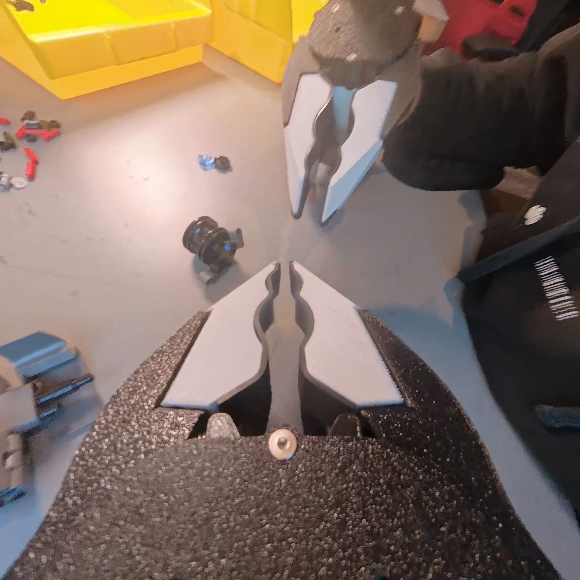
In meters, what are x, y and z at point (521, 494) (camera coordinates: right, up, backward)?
(0.149, -0.132, -0.157)

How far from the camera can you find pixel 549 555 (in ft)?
0.474

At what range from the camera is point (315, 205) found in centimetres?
24.6

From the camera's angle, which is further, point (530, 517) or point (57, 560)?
point (530, 517)

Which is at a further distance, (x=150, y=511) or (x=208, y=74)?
(x=208, y=74)

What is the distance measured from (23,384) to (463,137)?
16.80 inches

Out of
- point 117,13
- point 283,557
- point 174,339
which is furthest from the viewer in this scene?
point 117,13

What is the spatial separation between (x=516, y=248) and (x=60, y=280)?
1.093 ft

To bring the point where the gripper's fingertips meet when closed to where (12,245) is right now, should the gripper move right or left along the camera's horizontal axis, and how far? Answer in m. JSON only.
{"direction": "left", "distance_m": 0.192}

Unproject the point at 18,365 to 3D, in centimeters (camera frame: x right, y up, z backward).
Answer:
(-14.0, -3.9, -12.5)

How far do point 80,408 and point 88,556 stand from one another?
0.129 m

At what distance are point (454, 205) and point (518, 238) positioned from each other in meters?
0.090

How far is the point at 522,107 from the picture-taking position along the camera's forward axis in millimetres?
262

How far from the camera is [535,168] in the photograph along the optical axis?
0.303m

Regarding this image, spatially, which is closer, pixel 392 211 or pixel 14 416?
pixel 14 416

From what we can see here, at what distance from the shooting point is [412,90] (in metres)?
0.158

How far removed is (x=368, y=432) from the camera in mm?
60

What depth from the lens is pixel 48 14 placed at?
30.3 cm

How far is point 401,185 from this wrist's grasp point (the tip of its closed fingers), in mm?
222

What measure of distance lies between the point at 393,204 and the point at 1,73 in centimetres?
42.3

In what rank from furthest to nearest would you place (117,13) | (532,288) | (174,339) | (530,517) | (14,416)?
1. (117,13)
2. (532,288)
3. (530,517)
4. (14,416)
5. (174,339)

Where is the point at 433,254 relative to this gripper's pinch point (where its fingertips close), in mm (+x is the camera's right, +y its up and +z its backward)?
(145, 22, -94)

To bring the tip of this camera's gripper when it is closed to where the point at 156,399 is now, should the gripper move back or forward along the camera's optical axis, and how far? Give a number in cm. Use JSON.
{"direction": "back", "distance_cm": 8.8}

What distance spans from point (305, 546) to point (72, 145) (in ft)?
1.045

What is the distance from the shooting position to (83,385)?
13.9 cm

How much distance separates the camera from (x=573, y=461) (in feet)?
0.501

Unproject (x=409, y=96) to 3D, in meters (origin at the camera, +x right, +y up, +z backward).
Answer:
(0.078, 0.126, -0.158)
